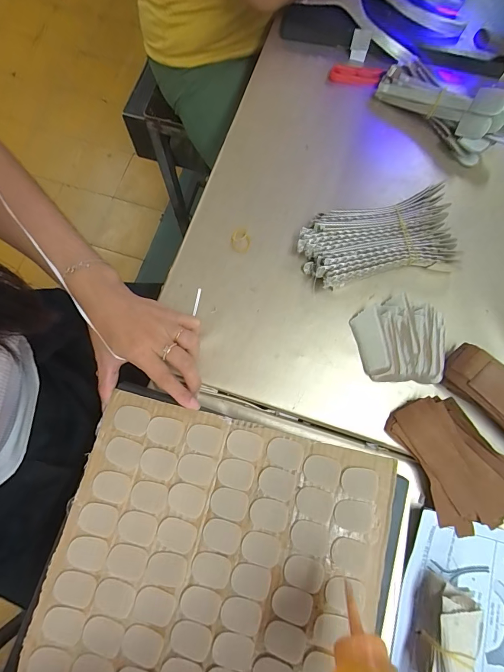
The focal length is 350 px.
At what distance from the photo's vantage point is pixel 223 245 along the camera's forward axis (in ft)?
1.375

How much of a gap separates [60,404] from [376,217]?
0.421 metres

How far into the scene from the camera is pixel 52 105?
1.430 m

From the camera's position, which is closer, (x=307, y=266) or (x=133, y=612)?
(x=133, y=612)

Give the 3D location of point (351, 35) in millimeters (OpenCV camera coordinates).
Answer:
(134, -403, 468)

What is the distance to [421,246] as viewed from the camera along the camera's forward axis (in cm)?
38.6

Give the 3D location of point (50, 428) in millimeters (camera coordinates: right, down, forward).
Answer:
(-226, 104, 390)

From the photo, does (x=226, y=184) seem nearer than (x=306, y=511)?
No

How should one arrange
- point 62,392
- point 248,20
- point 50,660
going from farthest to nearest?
point 248,20 → point 62,392 → point 50,660

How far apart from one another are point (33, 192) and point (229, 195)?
0.704 feet

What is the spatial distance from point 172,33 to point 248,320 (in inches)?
20.45

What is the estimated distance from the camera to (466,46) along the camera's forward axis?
0.462 metres

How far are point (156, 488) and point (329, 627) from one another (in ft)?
0.632

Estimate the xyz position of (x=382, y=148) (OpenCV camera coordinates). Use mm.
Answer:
(168, -241, 448)

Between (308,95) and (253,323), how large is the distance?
33.0cm

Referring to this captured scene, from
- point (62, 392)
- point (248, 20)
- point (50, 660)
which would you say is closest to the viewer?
point (50, 660)

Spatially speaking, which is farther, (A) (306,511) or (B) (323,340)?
(B) (323,340)

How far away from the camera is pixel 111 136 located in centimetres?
131.8

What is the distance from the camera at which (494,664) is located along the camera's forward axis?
1.033ft

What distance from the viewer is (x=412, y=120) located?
456 mm

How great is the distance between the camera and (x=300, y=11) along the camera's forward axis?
479 mm

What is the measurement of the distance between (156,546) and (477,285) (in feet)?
1.419

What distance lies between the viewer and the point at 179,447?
1.108ft
